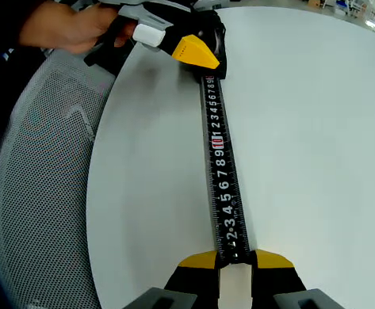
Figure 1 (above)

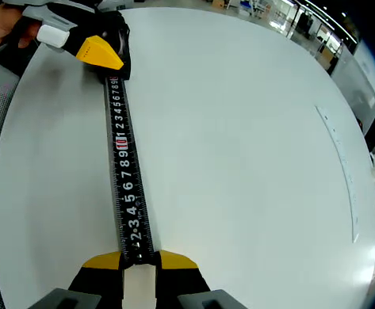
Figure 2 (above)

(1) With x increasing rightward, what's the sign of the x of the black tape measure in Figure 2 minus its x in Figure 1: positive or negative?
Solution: negative
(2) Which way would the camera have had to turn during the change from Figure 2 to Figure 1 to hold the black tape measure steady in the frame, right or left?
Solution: right
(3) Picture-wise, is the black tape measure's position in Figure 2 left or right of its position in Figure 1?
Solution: left
